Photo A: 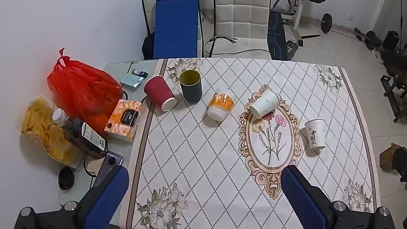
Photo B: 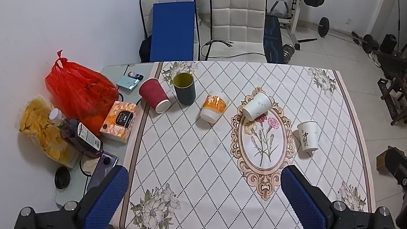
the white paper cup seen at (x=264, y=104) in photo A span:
10 cm
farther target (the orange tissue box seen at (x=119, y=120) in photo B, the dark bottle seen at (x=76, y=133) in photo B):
the orange tissue box
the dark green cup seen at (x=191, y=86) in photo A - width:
7 cm
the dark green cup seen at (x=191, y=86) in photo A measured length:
11 cm
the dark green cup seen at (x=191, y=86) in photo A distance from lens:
57 cm
